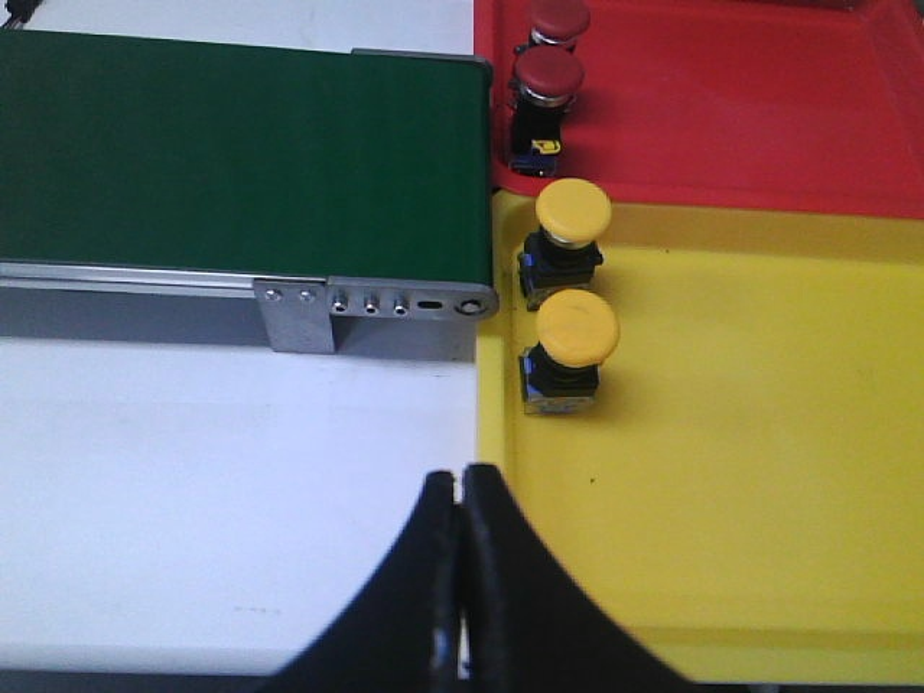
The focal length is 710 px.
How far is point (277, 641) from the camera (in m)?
0.313
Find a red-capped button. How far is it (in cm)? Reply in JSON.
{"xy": [550, 71], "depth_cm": 39.1}
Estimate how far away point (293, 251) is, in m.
0.332
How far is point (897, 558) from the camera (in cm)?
34.7
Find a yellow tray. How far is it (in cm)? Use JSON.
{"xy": [732, 498], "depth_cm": 35.7}
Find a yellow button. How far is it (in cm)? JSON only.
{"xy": [575, 324], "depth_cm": 31.5}
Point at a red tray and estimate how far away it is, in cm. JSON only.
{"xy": [716, 101], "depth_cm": 49.9}
